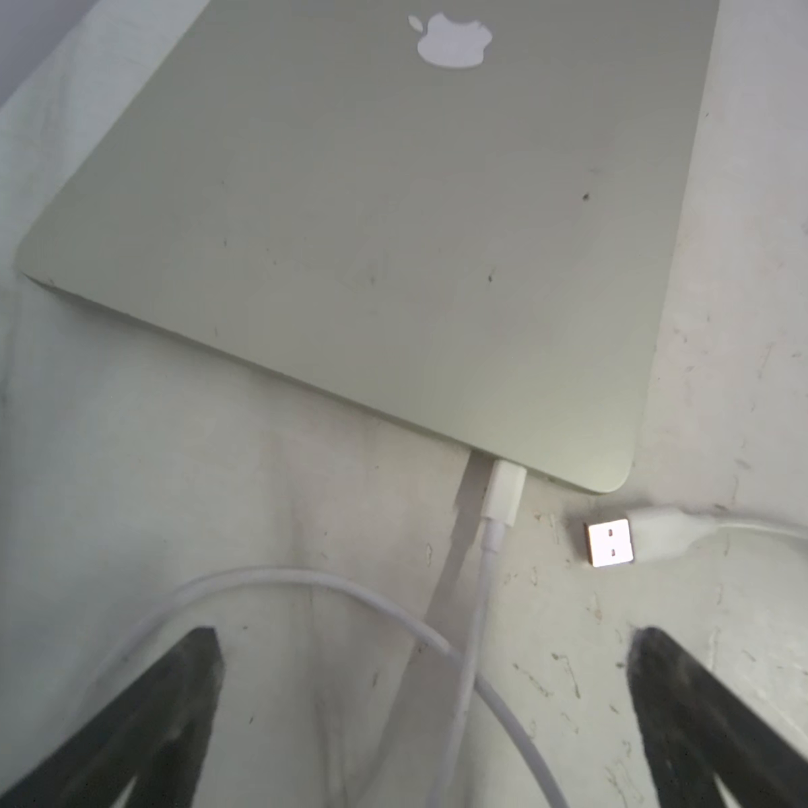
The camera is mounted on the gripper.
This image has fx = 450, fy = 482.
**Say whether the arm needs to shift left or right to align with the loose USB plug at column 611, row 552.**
Right.

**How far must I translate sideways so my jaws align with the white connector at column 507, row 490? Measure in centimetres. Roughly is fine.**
Right 2cm.

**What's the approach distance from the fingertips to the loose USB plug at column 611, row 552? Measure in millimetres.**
Roughly 42mm.

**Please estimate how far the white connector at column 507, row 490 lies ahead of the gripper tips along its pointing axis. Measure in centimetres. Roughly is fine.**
Roughly 5cm.

